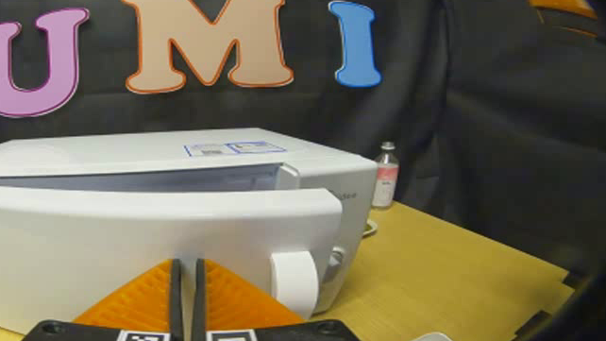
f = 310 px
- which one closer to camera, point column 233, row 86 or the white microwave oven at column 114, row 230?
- The white microwave oven at column 114, row 230
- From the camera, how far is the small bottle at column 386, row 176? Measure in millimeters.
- 669 millimeters
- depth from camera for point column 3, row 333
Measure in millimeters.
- 154 millimeters
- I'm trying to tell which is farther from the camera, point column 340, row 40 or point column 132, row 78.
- Point column 340, row 40
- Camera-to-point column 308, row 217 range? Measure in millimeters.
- 162 millimeters
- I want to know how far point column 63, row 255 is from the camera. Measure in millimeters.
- 122 millimeters
